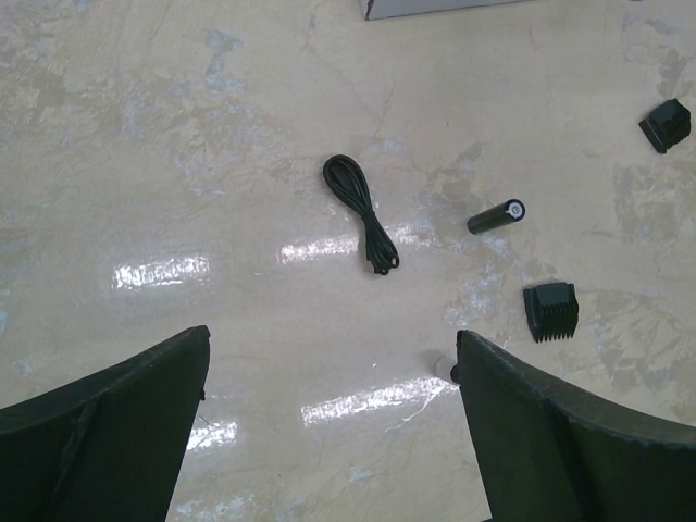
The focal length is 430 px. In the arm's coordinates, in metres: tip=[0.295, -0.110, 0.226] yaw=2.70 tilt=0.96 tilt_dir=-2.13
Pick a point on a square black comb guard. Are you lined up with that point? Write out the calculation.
Square black comb guard: at (551, 307)
Where the gripper would land if it went straight down: (300, 321)
Offset right in the image ≈ 0.228 m
Offset up in the image ≈ 0.013 m
Image right, in the arm's axes = (cos(yaw), sin(yaw)) = (cos(2.70), sin(2.70)) = (-0.904, 0.427)
Image up, in the arm's axes = (-sin(yaw), cos(yaw)) = (-0.427, -0.904)
Move = offset right · image right + offset up · image up = 0.228 · (-0.904, 0.427) + 0.013 · (-0.427, -0.904) = (-0.212, 0.086) m
Goal = tip + move = (0.295, -0.110) + (-0.212, 0.086) = (0.083, -0.024) m
Length of the move = √((-0.212)² + 0.086²) = 0.229 m
Lined up (within 0.02 m)? 0.229 ≥ 0.02, so no
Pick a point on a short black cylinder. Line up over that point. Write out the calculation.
Short black cylinder: at (508, 212)
Where the gripper would land if it went straight down: (300, 321)
Offset right in the image ≈ 0.157 m
Offset up in the image ≈ 0.085 m
Image right, in the arm's axes = (cos(yaw), sin(yaw)) = (cos(2.70), sin(2.70)) = (-0.904, 0.427)
Image up, in the arm's axes = (-sin(yaw), cos(yaw)) = (-0.427, -0.904)
Move = offset right · image right + offset up · image up = 0.157 · (-0.904, 0.427) + 0.085 · (-0.427, -0.904) = (-0.178, -0.010) m
Goal = tip + move = (0.295, -0.110) + (-0.178, -0.010) = (0.117, -0.120) m
Length of the move = √((-0.178)² + (-0.010)²) = 0.178 m
Lined up to begin with (within 0.02 m)? 0.178 ≥ 0.02, so no
